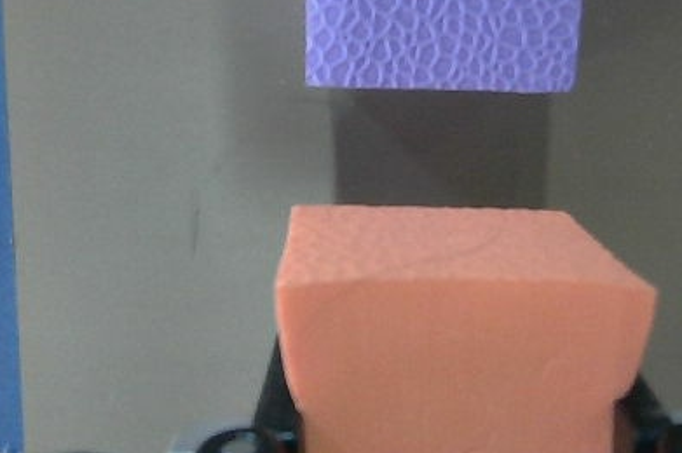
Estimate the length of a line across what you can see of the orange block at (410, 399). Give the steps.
Actual size ≈ 5.1 cm
Edges: (295, 399), (614, 399)
Size in pixels = 614 - 295 = 319 px
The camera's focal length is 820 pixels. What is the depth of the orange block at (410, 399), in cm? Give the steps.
Depth = focal length * actual size / size in pixels = 820 * 5.1 / 319 = 13.1 cm
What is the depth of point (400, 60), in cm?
17.5
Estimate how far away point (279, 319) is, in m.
0.126
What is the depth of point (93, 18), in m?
0.235
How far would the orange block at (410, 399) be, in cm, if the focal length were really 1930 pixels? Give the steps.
Depth = focal length * actual size / size in pixels = 1930 * 5.1 / 319 = 30.9 cm
